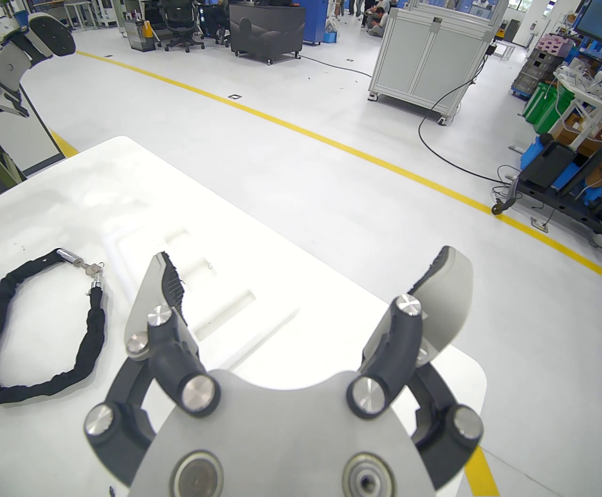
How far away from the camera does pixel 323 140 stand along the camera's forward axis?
190.3 cm

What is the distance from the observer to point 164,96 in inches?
87.10

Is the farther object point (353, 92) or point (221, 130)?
point (353, 92)

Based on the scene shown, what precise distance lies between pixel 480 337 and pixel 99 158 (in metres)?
1.552

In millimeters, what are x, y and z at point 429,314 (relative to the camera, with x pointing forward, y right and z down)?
(82, 53, 27)

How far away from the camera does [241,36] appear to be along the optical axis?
10.240ft

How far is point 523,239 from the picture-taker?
1.354m

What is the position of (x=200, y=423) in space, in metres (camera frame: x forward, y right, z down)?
(0.053, -0.022, 0.044)

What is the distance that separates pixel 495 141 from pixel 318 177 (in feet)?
7.527

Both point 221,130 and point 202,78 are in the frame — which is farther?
point 202,78

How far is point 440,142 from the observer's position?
6.862 feet

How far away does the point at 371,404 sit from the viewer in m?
0.054

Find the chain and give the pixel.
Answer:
(88,330)

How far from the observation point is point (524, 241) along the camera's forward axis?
4.396 ft

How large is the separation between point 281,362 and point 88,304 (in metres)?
0.322

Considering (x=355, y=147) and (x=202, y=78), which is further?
(x=202, y=78)

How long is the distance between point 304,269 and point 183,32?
14.505ft

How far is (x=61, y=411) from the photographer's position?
266 millimetres
